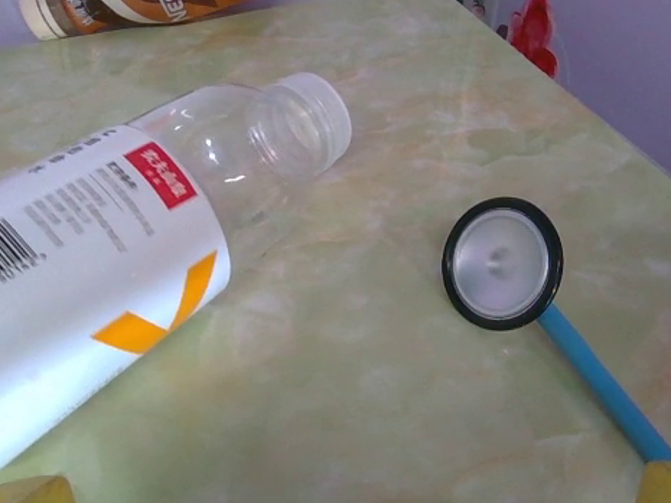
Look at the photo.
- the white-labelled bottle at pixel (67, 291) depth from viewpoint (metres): 0.149
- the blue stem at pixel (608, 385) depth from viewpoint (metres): 0.171
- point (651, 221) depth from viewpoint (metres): 0.238
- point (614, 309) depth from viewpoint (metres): 0.204
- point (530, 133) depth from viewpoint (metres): 0.287
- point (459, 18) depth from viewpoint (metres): 0.387
